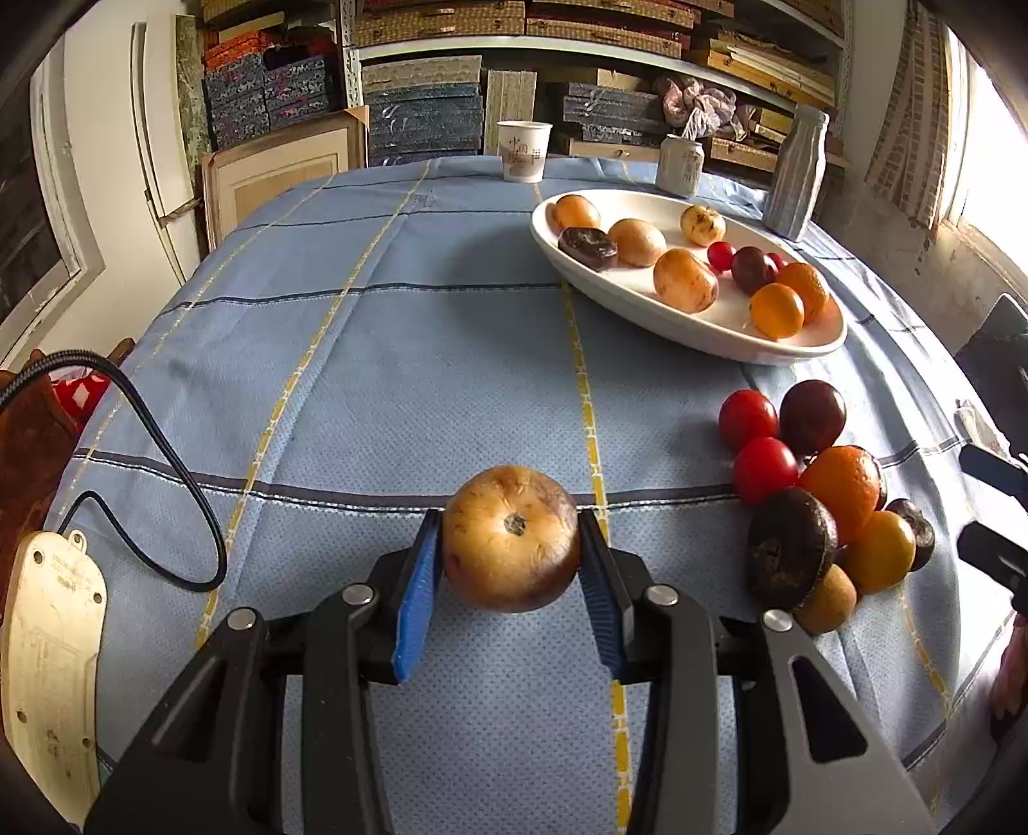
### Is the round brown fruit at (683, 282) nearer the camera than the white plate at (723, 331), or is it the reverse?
The closer one is the white plate.

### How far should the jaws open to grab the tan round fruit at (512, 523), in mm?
About 38 millimeters across.

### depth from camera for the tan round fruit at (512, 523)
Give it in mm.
About 105 millimeters.

